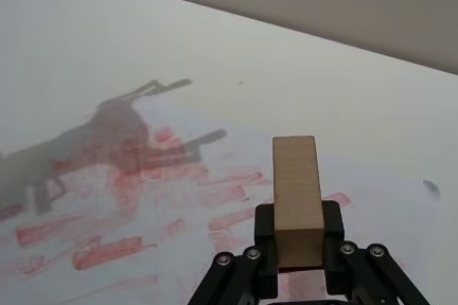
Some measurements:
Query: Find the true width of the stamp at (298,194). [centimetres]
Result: 1.8 centimetres
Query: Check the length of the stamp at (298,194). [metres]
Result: 0.052 metres
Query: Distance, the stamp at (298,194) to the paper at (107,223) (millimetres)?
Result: 190 millimetres
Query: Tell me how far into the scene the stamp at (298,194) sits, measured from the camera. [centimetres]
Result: 16.3 centimetres
